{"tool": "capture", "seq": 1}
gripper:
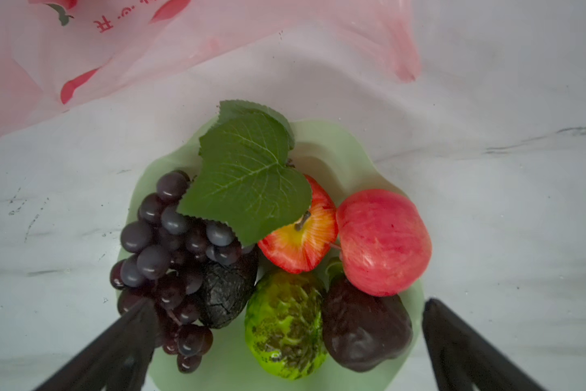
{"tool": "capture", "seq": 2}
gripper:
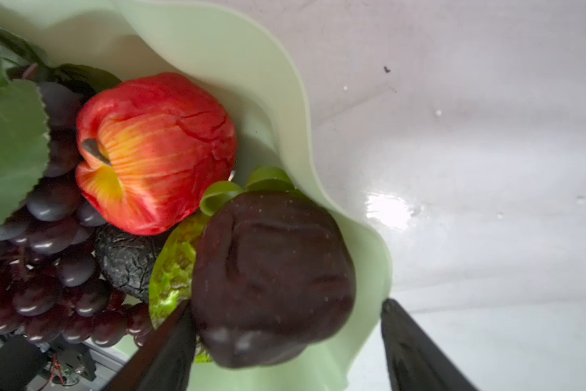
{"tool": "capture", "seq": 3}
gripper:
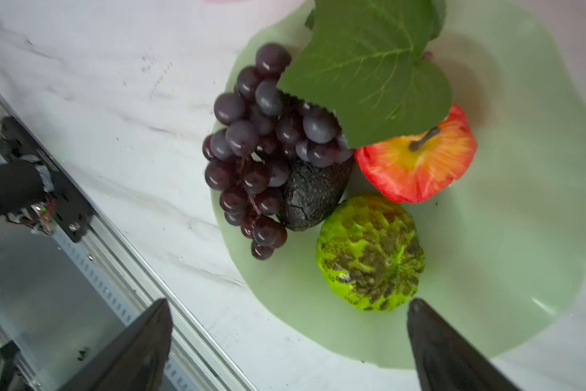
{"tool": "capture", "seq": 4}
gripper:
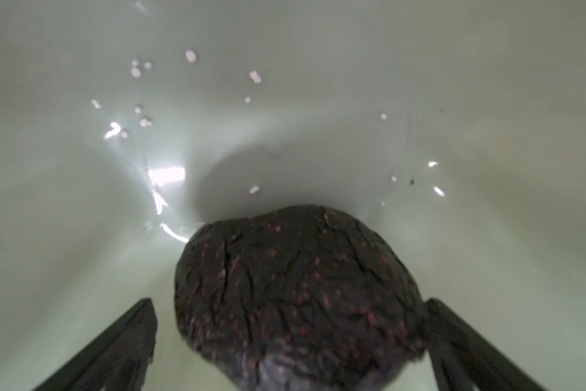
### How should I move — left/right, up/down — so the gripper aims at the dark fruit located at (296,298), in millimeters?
4 millimeters to the right and 20 millimeters up

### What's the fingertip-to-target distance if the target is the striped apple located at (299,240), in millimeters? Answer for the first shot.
95 millimeters

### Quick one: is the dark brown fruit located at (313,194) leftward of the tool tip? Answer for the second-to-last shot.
no

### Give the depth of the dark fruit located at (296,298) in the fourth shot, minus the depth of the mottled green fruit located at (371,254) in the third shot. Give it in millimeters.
-89 millimeters

